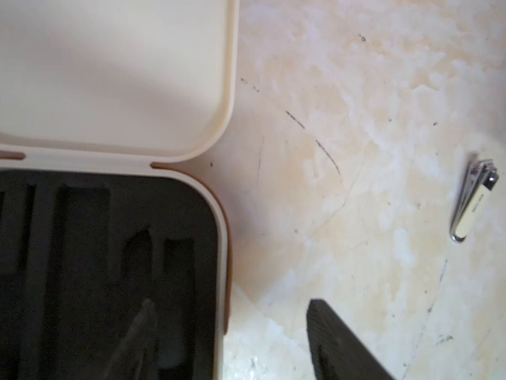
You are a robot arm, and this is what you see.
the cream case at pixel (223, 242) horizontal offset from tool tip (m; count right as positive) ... -0.003
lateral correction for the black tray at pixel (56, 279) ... left
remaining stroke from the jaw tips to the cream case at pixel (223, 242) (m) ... 0.023
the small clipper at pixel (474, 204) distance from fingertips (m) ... 0.181
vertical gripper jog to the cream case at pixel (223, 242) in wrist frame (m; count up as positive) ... 0.013
